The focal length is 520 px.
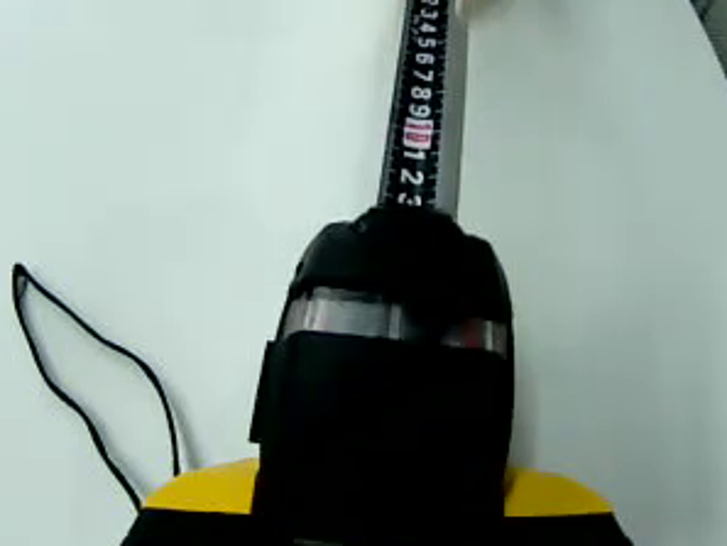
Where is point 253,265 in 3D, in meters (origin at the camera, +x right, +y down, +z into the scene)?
(-0.040, -0.002, 0.186)

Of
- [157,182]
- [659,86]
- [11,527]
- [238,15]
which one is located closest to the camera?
[11,527]

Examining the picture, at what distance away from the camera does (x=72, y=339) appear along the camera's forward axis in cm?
17.3

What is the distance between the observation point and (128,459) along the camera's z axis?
15.4 cm

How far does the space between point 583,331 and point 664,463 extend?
0.187ft

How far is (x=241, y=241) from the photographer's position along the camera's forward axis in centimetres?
19.0

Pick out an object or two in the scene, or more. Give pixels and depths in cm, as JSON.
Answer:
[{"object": "tape measure case", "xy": [385, 397], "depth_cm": 9.2}]

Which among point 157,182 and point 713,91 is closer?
point 157,182

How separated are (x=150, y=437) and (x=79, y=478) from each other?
0.032m

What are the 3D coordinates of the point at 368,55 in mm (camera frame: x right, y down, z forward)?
(1, -105, 235)

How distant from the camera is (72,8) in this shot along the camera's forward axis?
270mm

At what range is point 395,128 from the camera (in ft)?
0.678

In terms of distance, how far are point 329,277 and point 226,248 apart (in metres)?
0.098

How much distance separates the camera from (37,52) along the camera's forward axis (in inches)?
9.87

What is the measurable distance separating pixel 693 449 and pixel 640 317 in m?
0.054

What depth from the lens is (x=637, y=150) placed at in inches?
8.18

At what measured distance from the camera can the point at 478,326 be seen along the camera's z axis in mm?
96

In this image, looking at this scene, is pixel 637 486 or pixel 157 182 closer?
pixel 637 486
